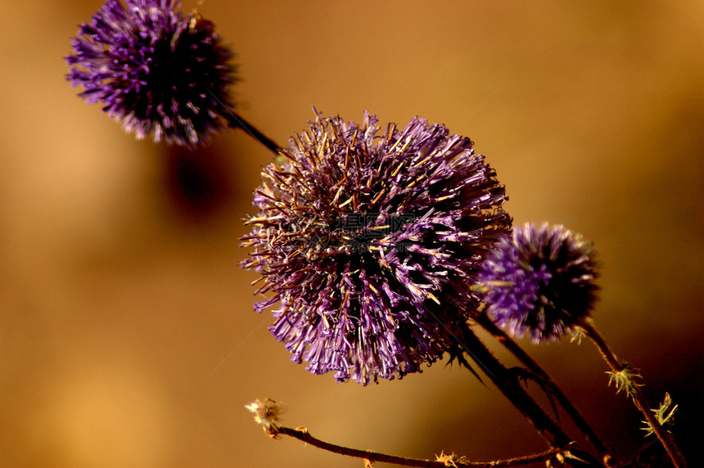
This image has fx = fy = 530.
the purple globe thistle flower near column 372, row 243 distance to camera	81 mm
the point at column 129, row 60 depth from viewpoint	94 mm
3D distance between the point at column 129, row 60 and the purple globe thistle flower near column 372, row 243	56 mm
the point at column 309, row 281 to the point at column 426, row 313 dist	19 mm
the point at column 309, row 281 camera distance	83 mm
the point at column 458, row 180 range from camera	83 mm
